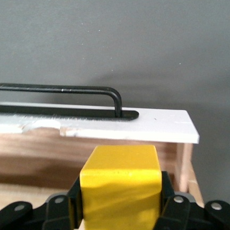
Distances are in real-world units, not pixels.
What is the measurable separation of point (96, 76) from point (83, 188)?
0.902 ft

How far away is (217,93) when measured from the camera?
0.35 metres

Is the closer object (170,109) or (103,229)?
(103,229)

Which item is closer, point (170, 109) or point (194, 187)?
point (194, 187)

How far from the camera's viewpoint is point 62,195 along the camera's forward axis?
0.410ft

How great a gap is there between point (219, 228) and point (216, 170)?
1.160 ft

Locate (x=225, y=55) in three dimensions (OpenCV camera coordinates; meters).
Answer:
(0.187, -0.101, 0.330)

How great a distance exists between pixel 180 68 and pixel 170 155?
0.16 m

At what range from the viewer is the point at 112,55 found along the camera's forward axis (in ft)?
1.18

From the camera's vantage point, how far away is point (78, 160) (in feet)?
0.98

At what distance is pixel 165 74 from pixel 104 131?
20.2cm

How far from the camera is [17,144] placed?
30.5 centimetres

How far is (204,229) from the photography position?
9.9 cm

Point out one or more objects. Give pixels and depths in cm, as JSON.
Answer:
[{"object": "block", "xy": [120, 188], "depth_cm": 12.2}]

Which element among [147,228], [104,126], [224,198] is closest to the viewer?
[147,228]

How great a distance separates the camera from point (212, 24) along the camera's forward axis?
0.32m

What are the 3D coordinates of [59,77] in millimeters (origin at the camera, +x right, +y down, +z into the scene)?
(-101, -70, 386)

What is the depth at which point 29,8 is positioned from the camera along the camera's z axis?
35.3 cm
